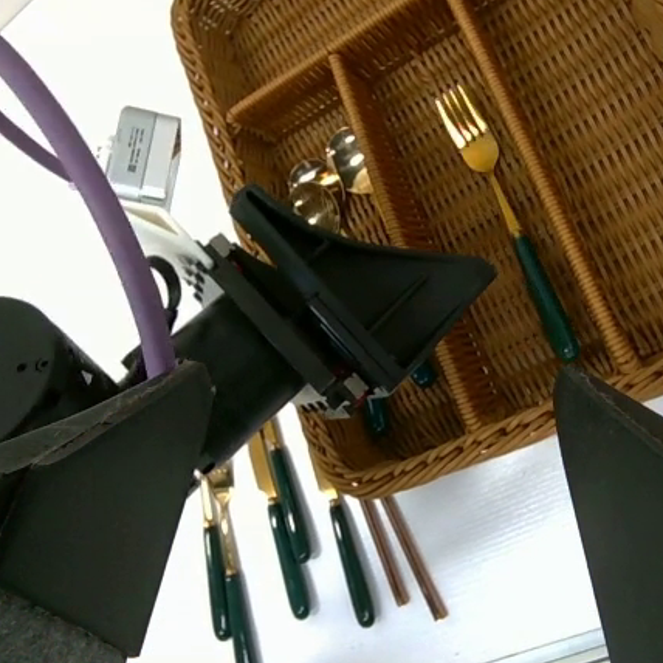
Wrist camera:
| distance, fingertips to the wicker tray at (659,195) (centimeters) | 27 |
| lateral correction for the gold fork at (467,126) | right |
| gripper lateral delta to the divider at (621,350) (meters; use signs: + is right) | 0.11 |
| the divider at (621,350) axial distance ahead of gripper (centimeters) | 9 |
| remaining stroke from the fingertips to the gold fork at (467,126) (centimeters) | 26 |
